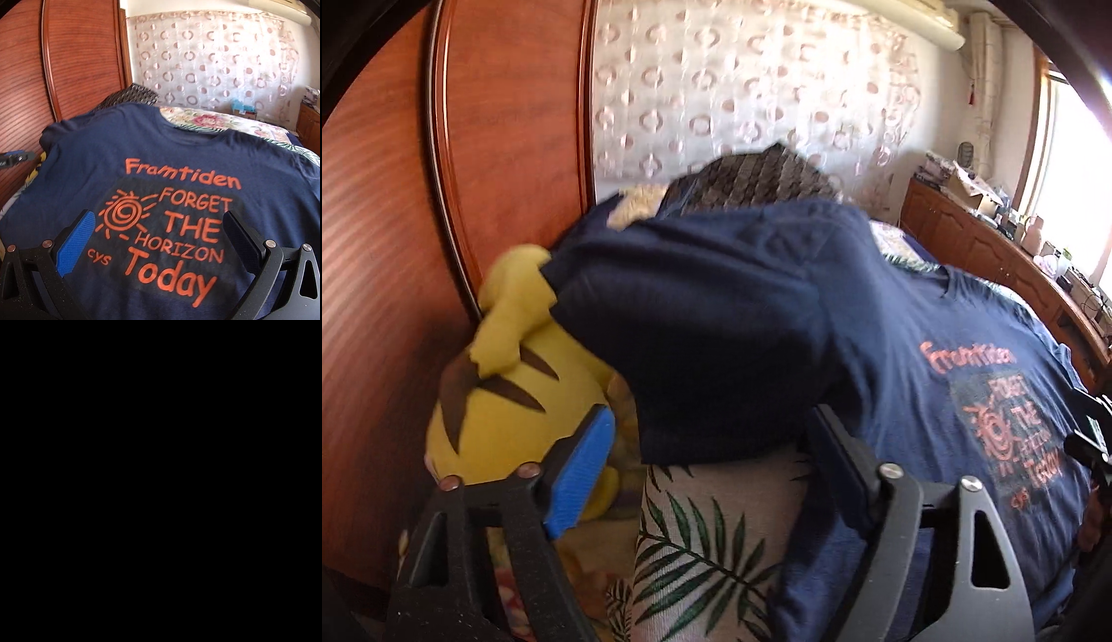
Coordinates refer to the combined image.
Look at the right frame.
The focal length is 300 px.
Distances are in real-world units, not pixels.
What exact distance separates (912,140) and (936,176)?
314 mm

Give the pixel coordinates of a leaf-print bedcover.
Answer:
(707, 537)

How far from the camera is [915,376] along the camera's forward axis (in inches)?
7.60

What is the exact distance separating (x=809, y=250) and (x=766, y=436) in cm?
13.2

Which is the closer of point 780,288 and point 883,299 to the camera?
point 780,288

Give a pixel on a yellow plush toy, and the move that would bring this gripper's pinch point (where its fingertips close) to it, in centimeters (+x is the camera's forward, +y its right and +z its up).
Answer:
(509, 396), offset (11.8, -19.5, -2.7)

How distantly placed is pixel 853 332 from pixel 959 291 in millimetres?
322

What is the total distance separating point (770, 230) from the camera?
0.720 feet

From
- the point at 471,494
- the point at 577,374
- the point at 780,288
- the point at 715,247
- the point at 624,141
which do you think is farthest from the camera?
the point at 624,141

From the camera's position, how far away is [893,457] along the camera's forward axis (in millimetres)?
149

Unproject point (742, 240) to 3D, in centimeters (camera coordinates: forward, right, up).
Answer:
(20.8, 2.2, 6.5)

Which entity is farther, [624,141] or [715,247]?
[624,141]

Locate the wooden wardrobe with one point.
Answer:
(386, 297)

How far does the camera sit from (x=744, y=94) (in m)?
1.444

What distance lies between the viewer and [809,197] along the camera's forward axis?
27.6 cm

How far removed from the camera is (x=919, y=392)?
184 millimetres

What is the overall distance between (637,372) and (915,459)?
0.179 m

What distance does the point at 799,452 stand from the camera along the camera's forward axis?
0.523 ft

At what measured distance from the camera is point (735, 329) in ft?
0.485

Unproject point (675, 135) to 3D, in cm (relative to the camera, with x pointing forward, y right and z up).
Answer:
(164.2, -21.6, 124.4)
